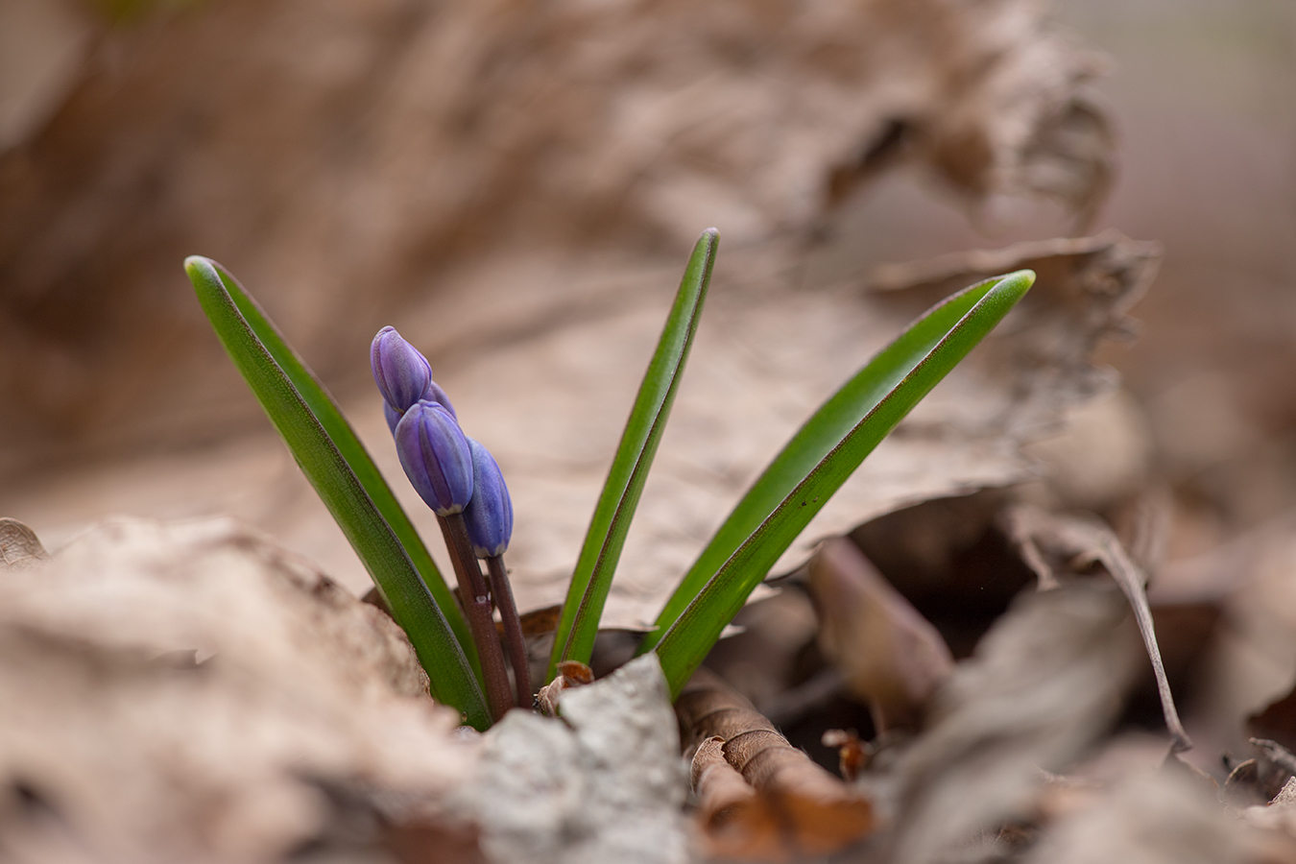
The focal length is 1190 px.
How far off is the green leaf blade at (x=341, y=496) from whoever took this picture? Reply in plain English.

The green leaf blade at (x=341, y=496) has a depth from the camera of 10.8 centimetres.

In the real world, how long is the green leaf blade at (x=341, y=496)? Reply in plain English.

The estimated length of the green leaf blade at (x=341, y=496) is 5.0 centimetres.

